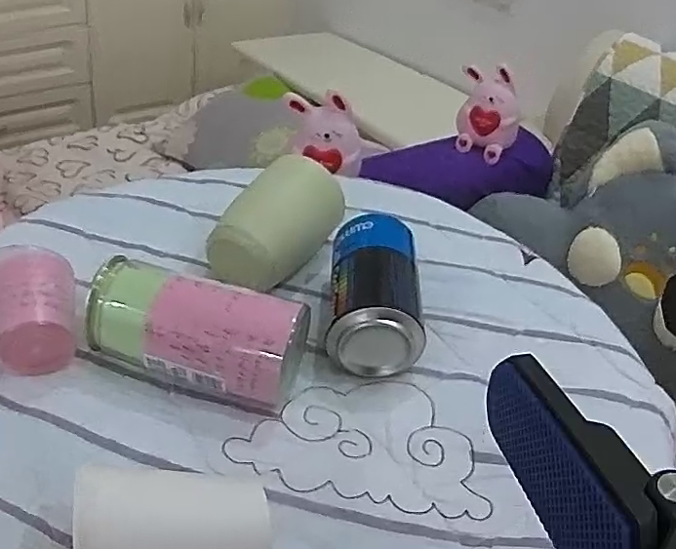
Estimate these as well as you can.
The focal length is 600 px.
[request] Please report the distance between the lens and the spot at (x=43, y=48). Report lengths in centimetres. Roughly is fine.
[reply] It's roughly 173 cm from the lens.
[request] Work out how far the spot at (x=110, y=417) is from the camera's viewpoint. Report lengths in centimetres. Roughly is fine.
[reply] About 35 cm.
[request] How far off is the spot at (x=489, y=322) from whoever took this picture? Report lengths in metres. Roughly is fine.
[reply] Around 0.46 m.
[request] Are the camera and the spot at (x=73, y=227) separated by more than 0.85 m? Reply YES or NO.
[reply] NO.
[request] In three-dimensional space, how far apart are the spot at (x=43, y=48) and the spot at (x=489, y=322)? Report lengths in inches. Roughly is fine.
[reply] About 73 in, straight-line.
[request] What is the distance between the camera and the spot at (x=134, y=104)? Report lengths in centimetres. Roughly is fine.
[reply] The spot at (x=134, y=104) sits about 204 cm away.
